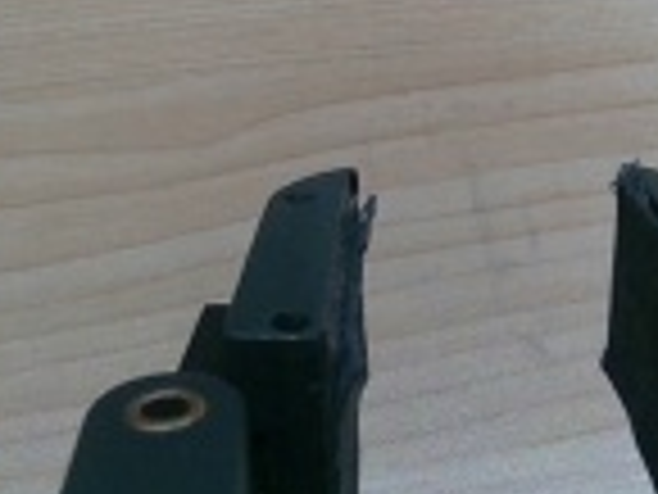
From this vantage point, how far off is pixel 61,328? Measure in m. Answer: 0.175 metres
How far is pixel 29,201 from where the picture was taken? Measure in m. Answer: 0.189 metres
Estimate how far from the lens pixel 270,129 is. Measure in m. Answer: 0.196 metres
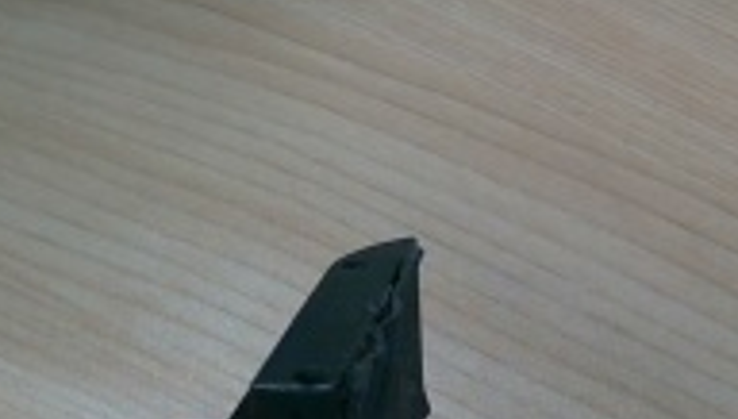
From this vantage point, how far off is pixel 705,267? Measure in m. Answer: 0.158 metres
How far is pixel 186,282 from where the picture was taken? Measure in m. Answer: 0.162 metres
Estimate how far from the lens pixel 609,351 is. Measure in m. Answer: 0.148 metres
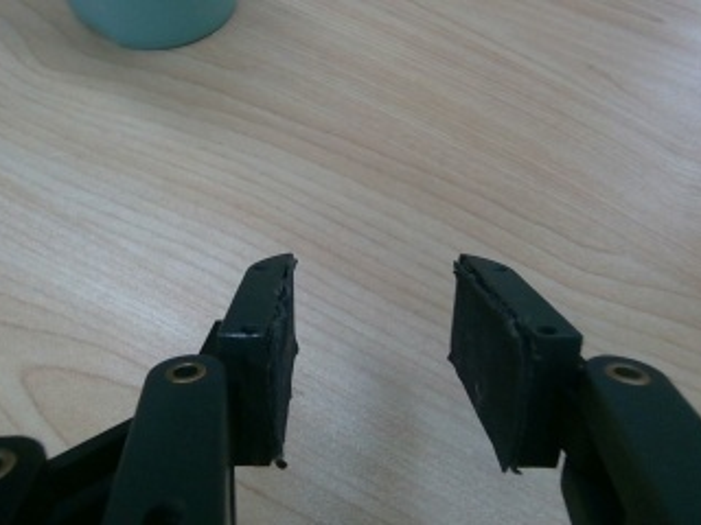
From this vantage point, how far off is pixel 288,82? Measure in m. Answer: 0.193 metres
How far is pixel 664,252 from where the picture was taken? Measure in m. Answer: 0.172 metres
Estimate how far from the lens pixel 95,305 is. Measure in m. Answer: 0.139 metres
